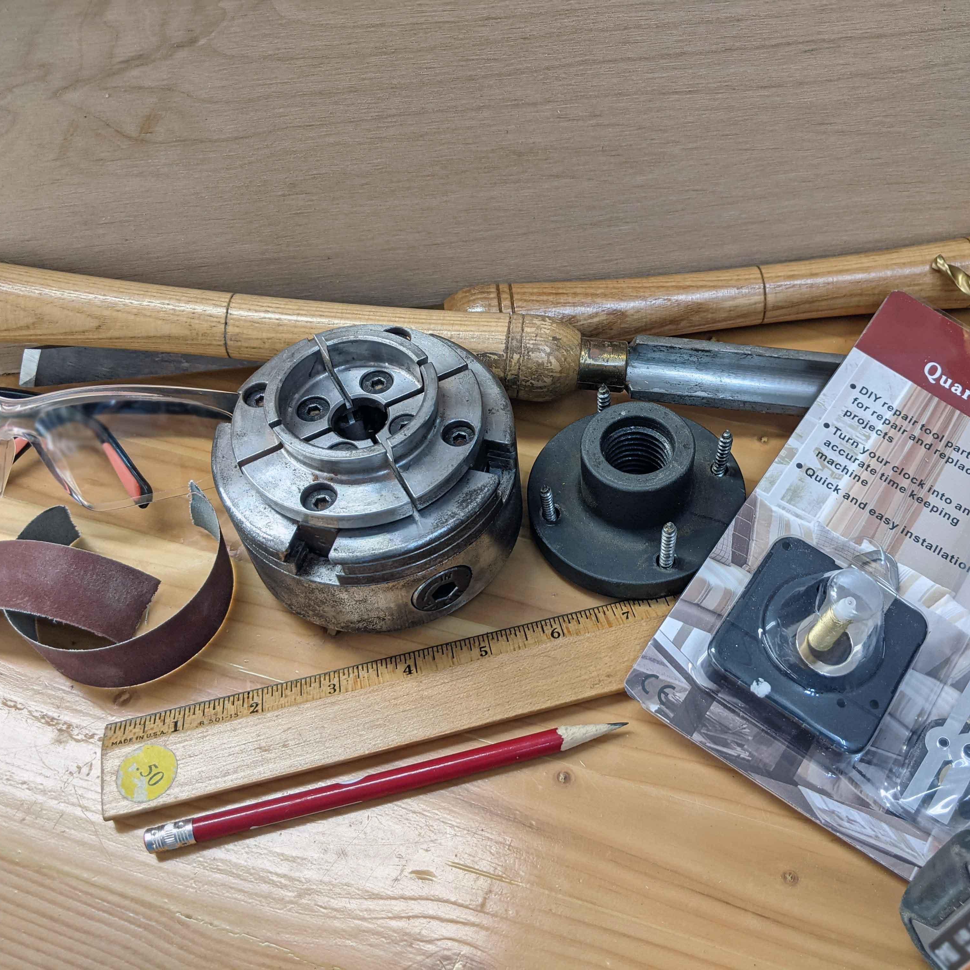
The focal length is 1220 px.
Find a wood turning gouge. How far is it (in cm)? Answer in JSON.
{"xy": [285, 325], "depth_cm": 44.1}
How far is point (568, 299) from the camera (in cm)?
46.5
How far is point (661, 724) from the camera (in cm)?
39.7
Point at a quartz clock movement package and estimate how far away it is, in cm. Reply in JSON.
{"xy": [910, 592], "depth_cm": 41.2}
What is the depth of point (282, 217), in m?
0.453
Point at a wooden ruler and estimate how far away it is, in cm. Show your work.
Position in the image: (368, 706)
Opposite edges: (101, 776), (659, 625)
Span in pixels = sqrt((659 - 101)^2 + (776 - 625)^2) = 578 px
Real span ≈ 18.7 cm
Depth = focal length * real span / span in pixels = 1220 * 18.7 / 578 = 39.5 cm
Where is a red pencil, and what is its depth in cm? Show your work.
Position in the image: (370, 788)
Opposite edges: (145, 842), (622, 722)
Span in pixels = sqrt((622 - 145)^2 + (842 - 722)^2) = 492 px
Real span ≈ 15.4 cm
Depth = focal length * real span / span in pixels = 1220 * 15.4 / 492 = 38.2 cm
